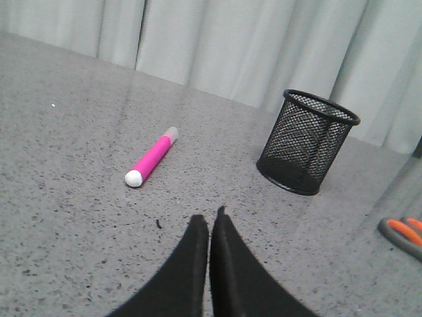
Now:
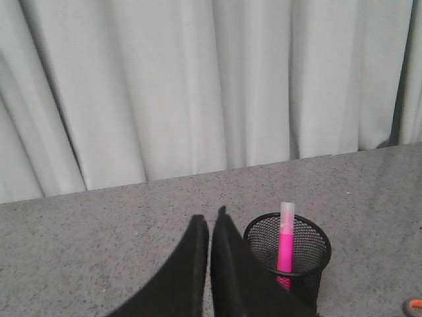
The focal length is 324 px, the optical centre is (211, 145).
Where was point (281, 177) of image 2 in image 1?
hidden
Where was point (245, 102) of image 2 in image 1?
[302, 51]
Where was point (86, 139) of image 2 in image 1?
[157, 18]
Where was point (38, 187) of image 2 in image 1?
[96, 47]
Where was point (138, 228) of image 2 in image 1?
[174, 102]
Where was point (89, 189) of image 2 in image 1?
[137, 69]
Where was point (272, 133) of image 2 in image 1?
[314, 92]
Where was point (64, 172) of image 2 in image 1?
[125, 42]
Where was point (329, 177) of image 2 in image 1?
[351, 147]
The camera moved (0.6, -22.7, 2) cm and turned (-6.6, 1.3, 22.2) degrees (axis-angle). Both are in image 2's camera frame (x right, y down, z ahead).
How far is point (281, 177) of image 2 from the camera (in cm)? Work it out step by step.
Match in image 1: hidden, so can't triangulate
Depth ≈ 61.5 cm
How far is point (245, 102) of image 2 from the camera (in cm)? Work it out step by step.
Match in image 1: (302, 51)
Lens distortion: small
Corrected for the turn = (302, 51) rotated by (6.6, -1.3, -22.2) degrees = (247, -17)
Shift in y = -17 − 102 = -119 px
Pixels from centre = -17 − 145 = -162 px
Depth = (focal length × move down − pixels from centre × move ahead) / shift = (324 × (-22.7) − (-162) × 2) / (-119) = (-7354.8 − (-324)) / (-119) = -7030.8 / (-119) = 59.1 cm
